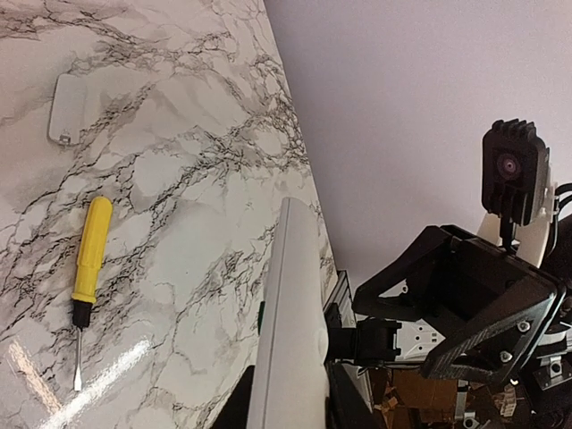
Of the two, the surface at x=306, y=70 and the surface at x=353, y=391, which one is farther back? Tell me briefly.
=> The surface at x=306, y=70, by depth.
